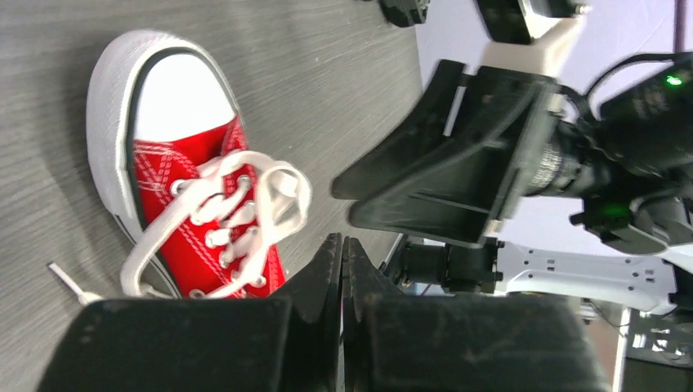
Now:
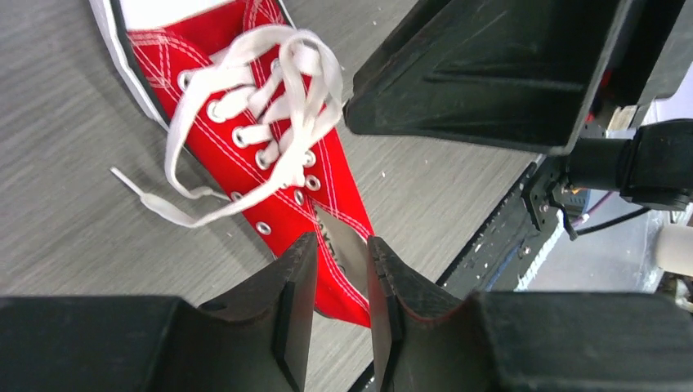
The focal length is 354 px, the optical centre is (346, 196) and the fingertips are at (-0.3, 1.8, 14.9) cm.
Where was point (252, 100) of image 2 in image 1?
[220, 206]
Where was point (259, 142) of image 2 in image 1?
[223, 244]
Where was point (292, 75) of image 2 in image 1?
[265, 192]
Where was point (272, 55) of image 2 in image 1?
[241, 171]
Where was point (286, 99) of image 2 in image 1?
[252, 209]
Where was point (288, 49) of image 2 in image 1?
[269, 173]
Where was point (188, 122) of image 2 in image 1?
[175, 225]
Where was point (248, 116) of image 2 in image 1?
[216, 221]
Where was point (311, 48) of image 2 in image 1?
[291, 176]
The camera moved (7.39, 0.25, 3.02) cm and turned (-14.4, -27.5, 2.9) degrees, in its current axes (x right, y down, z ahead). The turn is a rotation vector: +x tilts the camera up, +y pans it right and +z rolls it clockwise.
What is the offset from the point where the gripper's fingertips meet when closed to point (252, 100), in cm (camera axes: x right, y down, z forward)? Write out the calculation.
In image 1: (220, 206)
Lens distortion: small
Without the rotation = (220, 206) rotated by (14.4, 27.5, -2.9) degrees = (394, 118)
Parallax in x = 394 - 252 = 142 px
Pixels from centre = 394 - 346 = 48 px
Depth = (focal length * move right - pixels from centre * move ahead) / parallax = (354 * 7.39 - 48 * 3.02) / 142 = (2616.06 - 144.96) / 142 = 2471.1 / 142 = 17.4 cm
Right of the camera = (x - centre x) * depth / focal length = (252 - 346) * 17.4 / 354 = -4.6 cm
Down from the camera = (y - centre y) * depth / focal length = (100 - 196) * 17.4 / 354 = -4.7 cm
From the fingertips = (right, down, depth) - fingertips = (-4.6, -4.7, 17.4) - (-0.3, 1.8, 14.9) = (-4.3, -6.5, 2.5) cm
Between the fingers? no
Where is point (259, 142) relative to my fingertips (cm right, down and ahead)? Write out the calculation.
In image 1: (223, 244)
Lens distortion: small
Without the rotation = (223, 244) rotated by (14.4, 27.5, -2.9) degrees = (399, 154)
Parallax in x = 399 - 259 = 140 px
Pixels from centre = 399 - 346 = 53 px
Depth = (focal length * move right - pixels from centre * move ahead) / parallax = (354 * 7.39 - 53 * 3.02) / 140 = (2616.06 - 160.06) / 140 = 2456 / 140 = 17.5 cm
Right of the camera = (x - centre x) * depth / focal length = (259 - 346) * 17.5 / 354 = -4.3 cm
Down from the camera = (y - centre y) * depth / focal length = (142 - 196) * 17.5 / 354 = -2.7 cm
From the fingertips = (right, down, depth) - fingertips = (-4.3, -2.7, 17.5) - (-0.3, 1.8, 14.9) = (-4.0, -4.5, 2.6) cm
Between the fingers? no
